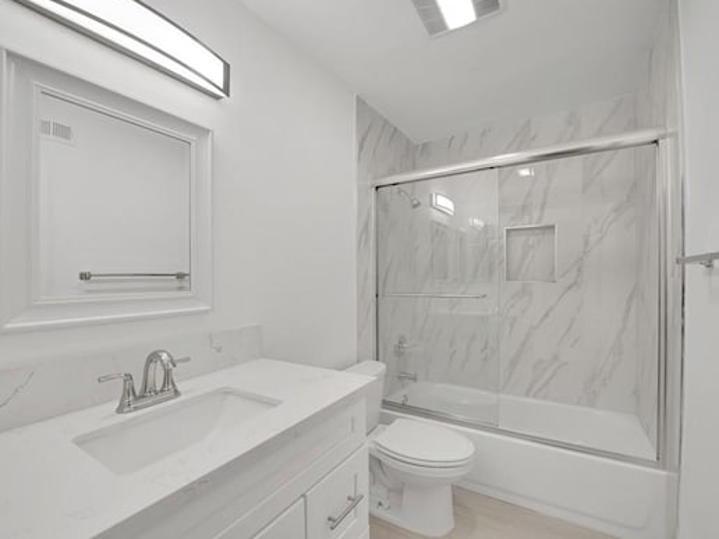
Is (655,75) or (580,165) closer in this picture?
(655,75)

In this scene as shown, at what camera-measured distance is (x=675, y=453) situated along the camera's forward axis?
1.44 metres

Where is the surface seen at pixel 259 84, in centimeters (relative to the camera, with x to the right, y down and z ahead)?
(-45, -83, 155)

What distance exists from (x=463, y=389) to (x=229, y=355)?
1.60m

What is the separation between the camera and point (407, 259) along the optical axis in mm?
2471

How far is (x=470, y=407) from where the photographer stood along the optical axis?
7.13 feet

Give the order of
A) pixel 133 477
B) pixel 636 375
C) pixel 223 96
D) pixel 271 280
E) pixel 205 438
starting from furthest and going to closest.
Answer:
1. pixel 636 375
2. pixel 271 280
3. pixel 223 96
4. pixel 205 438
5. pixel 133 477

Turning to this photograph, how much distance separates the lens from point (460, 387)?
7.54 feet

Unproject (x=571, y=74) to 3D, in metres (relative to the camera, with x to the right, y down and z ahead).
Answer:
(1.21, -1.11, 2.06)

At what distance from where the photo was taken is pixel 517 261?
2.55 metres

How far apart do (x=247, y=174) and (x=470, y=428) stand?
5.97ft

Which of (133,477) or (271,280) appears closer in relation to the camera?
(133,477)

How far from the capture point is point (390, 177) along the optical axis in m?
2.39

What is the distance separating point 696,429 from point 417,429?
42.4 inches

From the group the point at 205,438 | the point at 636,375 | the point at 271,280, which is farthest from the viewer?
the point at 636,375

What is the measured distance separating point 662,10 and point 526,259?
4.65 feet

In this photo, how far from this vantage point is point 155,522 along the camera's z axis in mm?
533

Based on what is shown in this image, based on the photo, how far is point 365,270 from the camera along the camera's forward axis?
234 centimetres

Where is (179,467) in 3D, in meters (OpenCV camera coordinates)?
(-0.34, 0.37, 0.62)

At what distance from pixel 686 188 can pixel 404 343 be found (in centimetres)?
165

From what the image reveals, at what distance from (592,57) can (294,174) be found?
1.71 m

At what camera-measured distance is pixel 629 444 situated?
1822 millimetres

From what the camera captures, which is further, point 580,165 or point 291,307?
point 580,165
